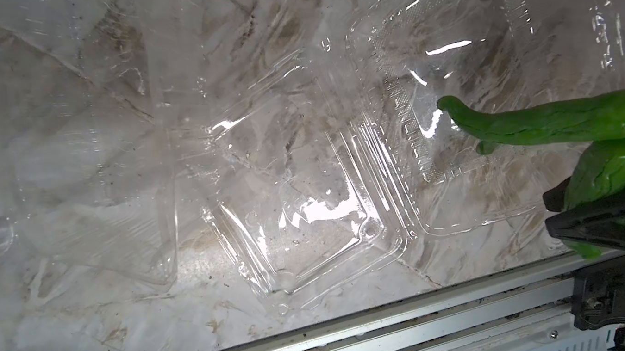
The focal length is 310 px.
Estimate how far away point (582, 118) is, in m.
0.15
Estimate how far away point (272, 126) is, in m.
0.24
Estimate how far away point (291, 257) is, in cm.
27.2
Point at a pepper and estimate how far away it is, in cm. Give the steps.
Location: (612, 160)
Opposite edges: (592, 143), (611, 195)
Span in the image = √((611 - 592)² + (195 - 143)²) = 55 px
Physical span ≈ 2.6 cm
Distance from the camera = focal length · physical span / span in the image = 310 · 2.6 / 55 = 14.7 cm
